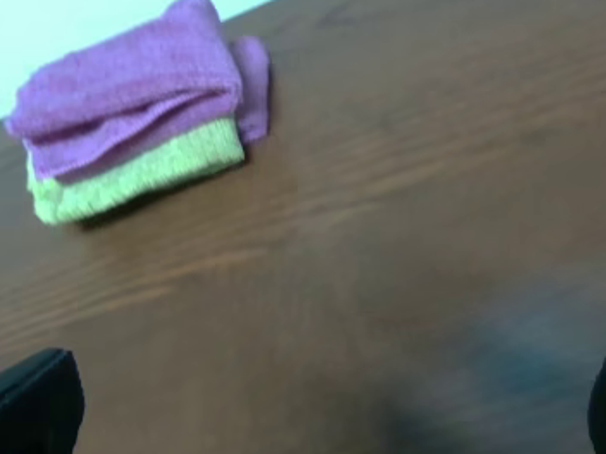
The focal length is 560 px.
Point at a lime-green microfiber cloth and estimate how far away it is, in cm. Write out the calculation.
Position in the image: (200, 152)
Opposite edges: (31, 194), (242, 150)
Apparent size = √((242 - 31)² + (194 - 150)²) = 216 px
Actual size ≈ 14.2 cm
Depth = focal length × actual size / apparent size = 560 × 14.2 / 216 = 36.8 cm
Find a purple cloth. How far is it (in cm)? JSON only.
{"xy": [159, 79], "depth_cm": 35.7}
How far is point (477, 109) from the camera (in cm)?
35.8
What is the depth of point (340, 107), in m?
0.41
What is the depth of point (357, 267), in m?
0.30
